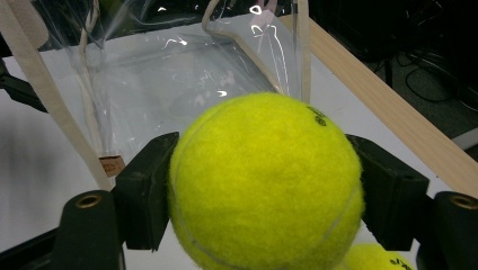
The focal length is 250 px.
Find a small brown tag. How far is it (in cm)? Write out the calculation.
Pixel: (111, 165)
Opposite edges: (103, 168), (122, 159)
Apparent span = sqrt((122 - 103)**2 + (168 - 159)**2) = 21 px
Physical span ~ 1.9 cm
Depth = focal length * physical span / apparent span = 250 * 1.9 / 21 = 22.6 cm
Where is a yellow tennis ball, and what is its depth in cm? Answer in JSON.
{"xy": [265, 180], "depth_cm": 6.5}
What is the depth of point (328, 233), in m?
0.066
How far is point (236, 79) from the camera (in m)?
0.365
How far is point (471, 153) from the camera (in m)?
1.127
